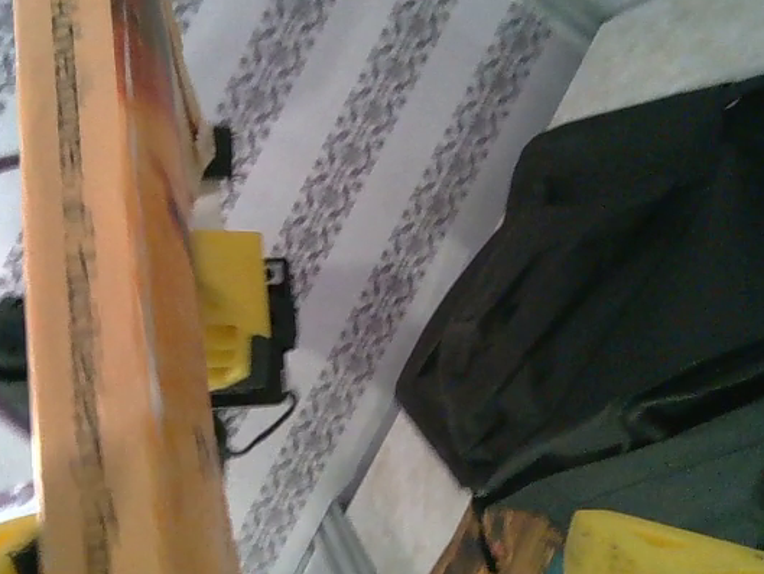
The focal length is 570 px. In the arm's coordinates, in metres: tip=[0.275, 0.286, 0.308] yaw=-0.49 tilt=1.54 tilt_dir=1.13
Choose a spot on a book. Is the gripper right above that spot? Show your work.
Book: pixel (106, 333)
Going straight down, the gripper lands at: (326, 540)
Offset right in the picture ~ 0.013 m (as if seen from straight overhead; perspective puts the point's pixel left of the landing spot)
Offset up in the picture ~ 0.008 m
Picture right, in the arm's axes = (cos(yaw), sin(yaw)) = (cos(-0.49), sin(-0.49)) = (0.882, -0.471)
Picture up, in the arm's axes = (-sin(yaw), cos(yaw)) = (0.471, 0.882)
Move = offset right * picture right + offset up * picture up = 0.013 * (0.882, -0.471) + 0.008 * (0.471, 0.882) = (0.015, 0.001) m
Goal = tip + move = (0.275, 0.286) + (0.015, 0.001) = (0.290, 0.287) m
Distance to move = sqrt(0.015**2 + 0.001**2) = 0.015 m
Lined up (within 0.02 m)? 0.015 < 0.02, so yes
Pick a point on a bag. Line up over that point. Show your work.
Bag: pixel (641, 262)
Going straight down, the gripper lands at: (326, 540)
Offset right in the picture ~ 0.051 m
Offset up in the picture ~ 0.248 m
Picture right, in the arm's axes = (cos(yaw), sin(yaw)) = (cos(-0.49), sin(-0.49)) = (0.882, -0.471)
Picture up, in the arm's axes = (-sin(yaw), cos(yaw)) = (0.471, 0.882)
Move = offset right * picture right + offset up * picture up = 0.051 * (0.882, -0.471) + 0.248 * (0.471, 0.882) = (0.162, 0.195) m
Goal = tip + move = (0.275, 0.286) + (0.162, 0.195) = (0.437, 0.481) m
Distance to move = sqrt(0.162**2 + 0.195**2) = 0.254 m
Lined up already (within 0.02 m)? 0.254 >= 0.02, so no
